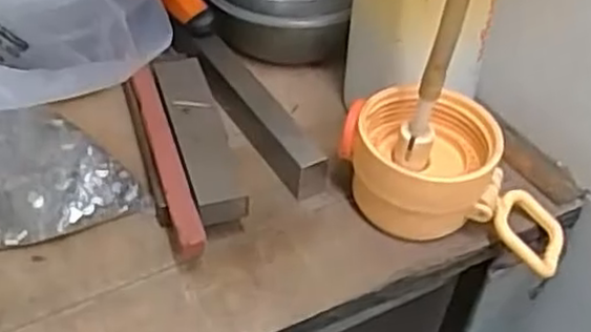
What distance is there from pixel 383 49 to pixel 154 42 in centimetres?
14.5

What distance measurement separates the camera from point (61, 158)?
0.365 m

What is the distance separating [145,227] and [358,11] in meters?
0.158

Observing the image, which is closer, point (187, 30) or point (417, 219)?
point (417, 219)

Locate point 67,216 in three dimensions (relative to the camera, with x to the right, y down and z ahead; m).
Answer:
(-0.110, 0.025, 0.349)

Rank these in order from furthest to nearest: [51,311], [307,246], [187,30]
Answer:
[187,30] > [307,246] > [51,311]

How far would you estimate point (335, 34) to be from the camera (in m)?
0.428

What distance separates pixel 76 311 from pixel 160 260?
46mm

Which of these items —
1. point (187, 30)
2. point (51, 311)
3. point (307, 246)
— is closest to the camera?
point (51, 311)

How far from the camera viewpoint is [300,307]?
33.4cm

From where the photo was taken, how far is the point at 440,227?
0.360 meters

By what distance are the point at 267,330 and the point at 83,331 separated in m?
0.081

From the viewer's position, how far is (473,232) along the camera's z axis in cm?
37.2

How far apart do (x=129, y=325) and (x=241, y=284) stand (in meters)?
0.055

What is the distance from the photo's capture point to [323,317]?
1.116ft

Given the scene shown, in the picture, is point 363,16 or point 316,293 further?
point 363,16

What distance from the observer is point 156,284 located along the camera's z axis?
13.49 inches

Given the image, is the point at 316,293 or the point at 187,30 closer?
the point at 316,293

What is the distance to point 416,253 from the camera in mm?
363

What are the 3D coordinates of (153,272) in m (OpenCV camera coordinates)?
(-0.067, 0.050, 0.346)

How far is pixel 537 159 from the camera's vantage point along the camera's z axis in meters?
0.410

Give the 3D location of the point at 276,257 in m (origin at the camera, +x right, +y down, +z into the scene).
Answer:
(-0.010, 0.044, 0.357)

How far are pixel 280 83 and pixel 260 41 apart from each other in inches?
1.19
